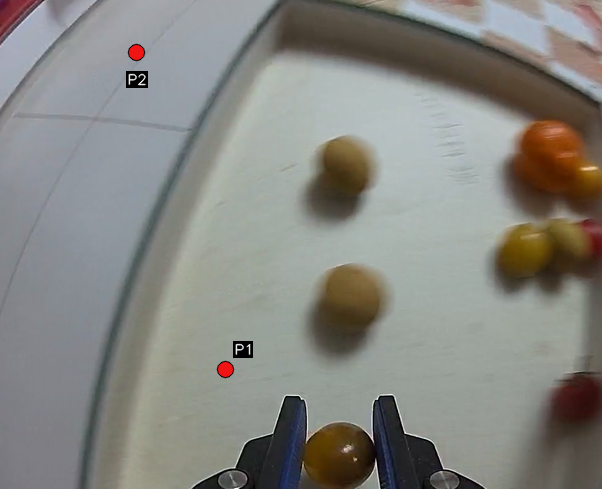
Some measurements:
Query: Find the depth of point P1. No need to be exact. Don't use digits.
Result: one hundred forty-five millimetres
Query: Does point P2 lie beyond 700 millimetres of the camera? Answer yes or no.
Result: yes
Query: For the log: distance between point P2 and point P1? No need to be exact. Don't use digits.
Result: one thousand two hundred sixty-five millimetres
